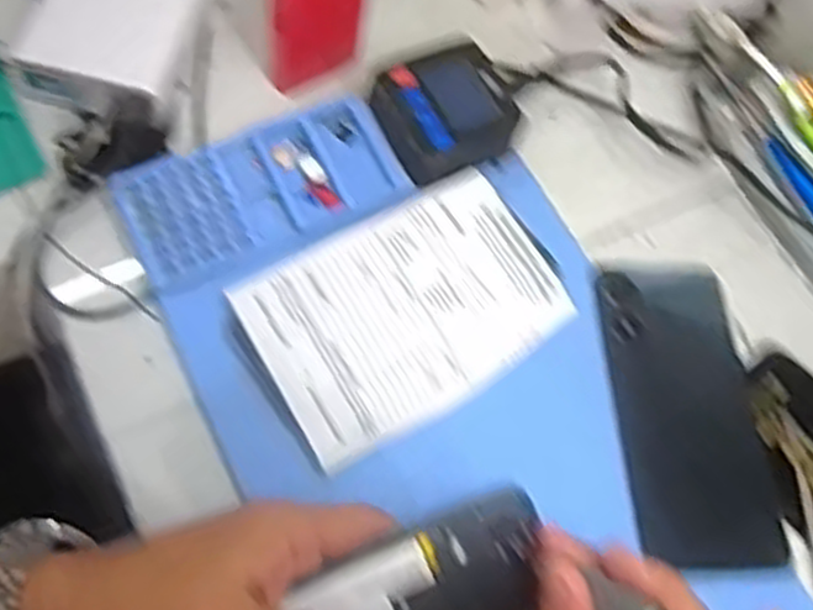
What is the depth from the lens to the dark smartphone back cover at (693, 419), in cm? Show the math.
Edge pixels: (651, 266), (720, 571)
True size parallel to the image plane ≈ 15.7 cm
Size in the image = √((720 − 651)² + (571 − 266)²) = 313 px
Focal length ≈ 940 px
Depth = focal length × true size ÷ size in the image = 940 × 15.7 ÷ 313 = 47.2 cm
